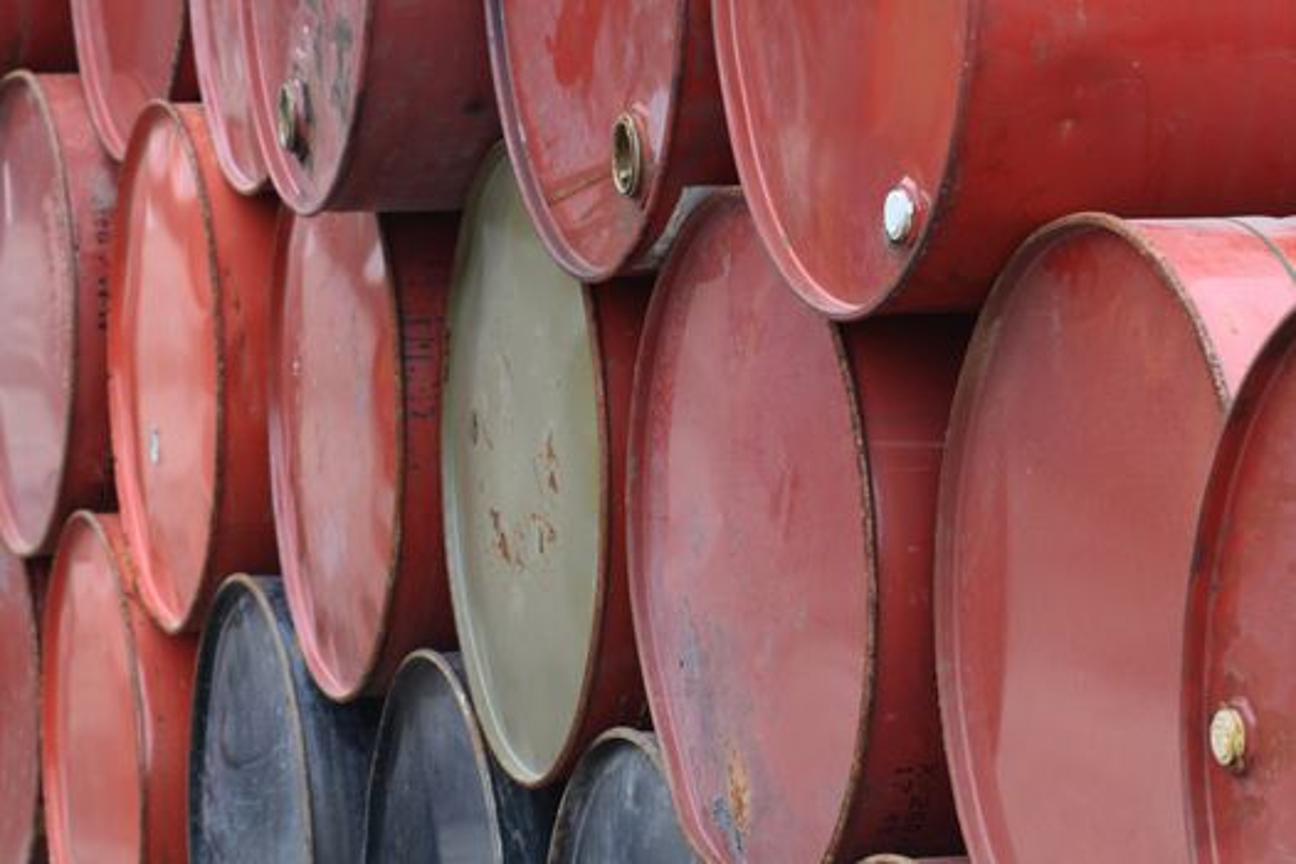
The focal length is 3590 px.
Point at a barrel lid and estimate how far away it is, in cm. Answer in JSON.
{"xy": [522, 482], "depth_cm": 326.9}
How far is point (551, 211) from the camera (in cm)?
304.4
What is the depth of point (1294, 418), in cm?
225.2
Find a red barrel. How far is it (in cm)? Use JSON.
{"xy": [188, 366], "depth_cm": 403.1}
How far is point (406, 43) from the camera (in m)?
3.215
